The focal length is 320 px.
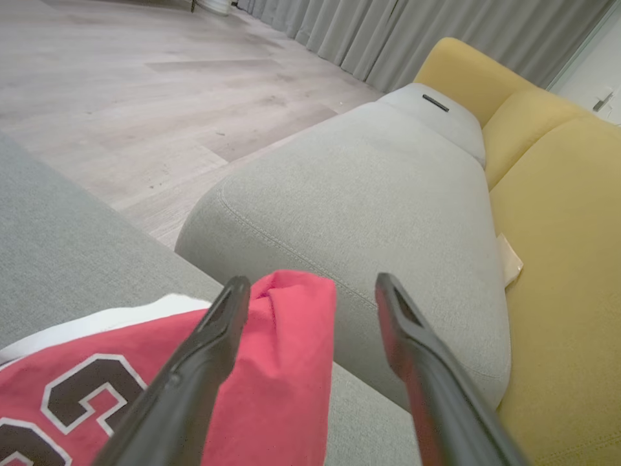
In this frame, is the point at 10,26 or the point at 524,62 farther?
the point at 524,62

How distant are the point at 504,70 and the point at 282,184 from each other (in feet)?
7.855

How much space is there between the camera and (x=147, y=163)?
3.301 feet

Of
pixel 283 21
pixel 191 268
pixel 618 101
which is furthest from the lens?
pixel 283 21

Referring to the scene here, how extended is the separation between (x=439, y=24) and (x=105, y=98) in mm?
2913

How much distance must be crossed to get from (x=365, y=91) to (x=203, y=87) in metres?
1.864

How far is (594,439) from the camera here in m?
0.348

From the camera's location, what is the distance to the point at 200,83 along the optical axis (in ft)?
5.358

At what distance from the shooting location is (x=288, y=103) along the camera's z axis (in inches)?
76.37

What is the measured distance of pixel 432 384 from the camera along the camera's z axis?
6.6 cm

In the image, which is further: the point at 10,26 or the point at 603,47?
the point at 603,47

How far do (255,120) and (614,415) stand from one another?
1.562 m

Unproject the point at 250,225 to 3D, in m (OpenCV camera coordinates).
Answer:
(-0.088, -0.010, 0.468)

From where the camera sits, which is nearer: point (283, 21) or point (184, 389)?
point (184, 389)

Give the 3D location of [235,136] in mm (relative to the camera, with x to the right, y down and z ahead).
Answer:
(-312, -399, 1364)

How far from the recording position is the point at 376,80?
3.326 m

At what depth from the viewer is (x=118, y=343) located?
0.160 metres

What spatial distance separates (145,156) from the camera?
1.025m

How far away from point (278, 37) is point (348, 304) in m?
3.493

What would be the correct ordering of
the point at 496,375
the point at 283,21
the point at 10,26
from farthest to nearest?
1. the point at 283,21
2. the point at 10,26
3. the point at 496,375

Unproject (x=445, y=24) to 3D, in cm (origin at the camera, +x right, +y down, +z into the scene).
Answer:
(118.8, -183.8, 292.0)

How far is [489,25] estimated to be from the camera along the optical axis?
110.34 inches

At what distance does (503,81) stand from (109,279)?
2.607 meters
